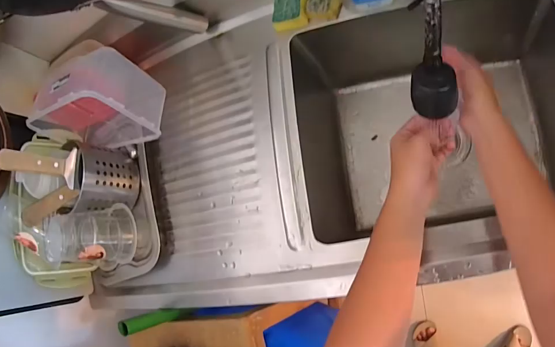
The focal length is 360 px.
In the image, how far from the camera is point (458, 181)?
60.9 centimetres

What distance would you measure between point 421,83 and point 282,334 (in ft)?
1.732

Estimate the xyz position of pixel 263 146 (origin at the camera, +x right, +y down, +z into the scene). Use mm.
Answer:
(-20, -37, 501)

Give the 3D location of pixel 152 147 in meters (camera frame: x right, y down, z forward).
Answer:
(-0.232, -0.049, 0.623)

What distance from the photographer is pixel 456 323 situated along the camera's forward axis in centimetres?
109.8

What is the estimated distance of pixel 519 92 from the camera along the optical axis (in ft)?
1.834

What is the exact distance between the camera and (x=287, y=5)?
19.14 inches

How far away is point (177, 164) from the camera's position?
578 mm

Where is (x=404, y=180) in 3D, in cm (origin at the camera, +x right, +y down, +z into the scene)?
(12.7, 0.6, 34.1)

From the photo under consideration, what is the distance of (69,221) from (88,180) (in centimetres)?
7.7

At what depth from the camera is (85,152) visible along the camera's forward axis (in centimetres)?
49.9

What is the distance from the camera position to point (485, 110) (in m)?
0.324

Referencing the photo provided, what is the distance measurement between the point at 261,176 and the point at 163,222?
21.2cm

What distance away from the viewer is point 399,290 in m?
0.307

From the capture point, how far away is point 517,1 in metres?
0.438
